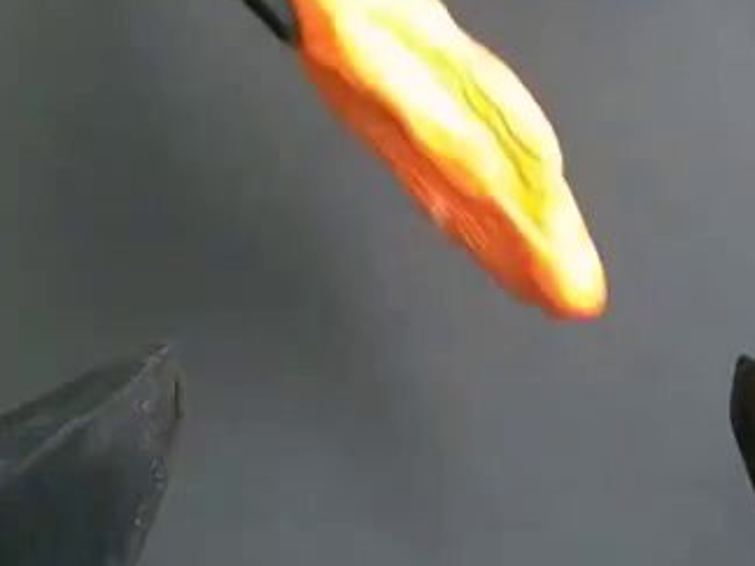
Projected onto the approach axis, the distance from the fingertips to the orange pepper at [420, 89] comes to 8.4 centimetres.
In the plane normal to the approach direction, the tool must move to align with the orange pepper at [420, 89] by 0.5 centimetres left and 2.7 centimetres up.
